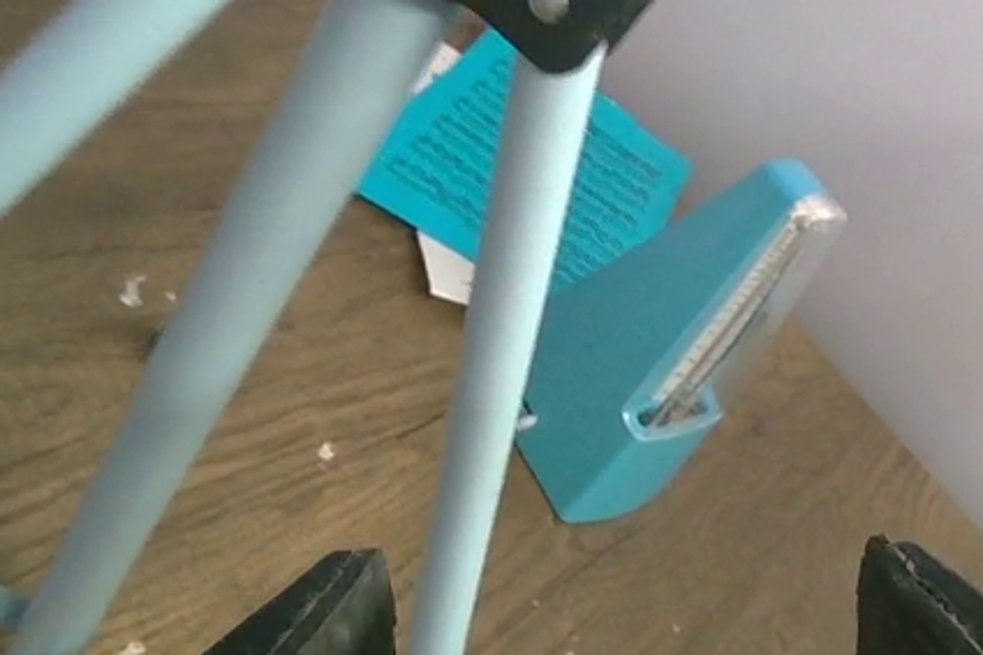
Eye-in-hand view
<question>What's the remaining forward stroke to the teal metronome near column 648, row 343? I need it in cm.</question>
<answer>About 31.2 centimeters.</answer>
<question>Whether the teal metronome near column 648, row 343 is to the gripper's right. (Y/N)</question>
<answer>Y.</answer>
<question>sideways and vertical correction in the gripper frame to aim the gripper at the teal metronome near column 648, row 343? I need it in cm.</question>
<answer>Right by 1.3 centimeters / down by 14.6 centimeters.</answer>
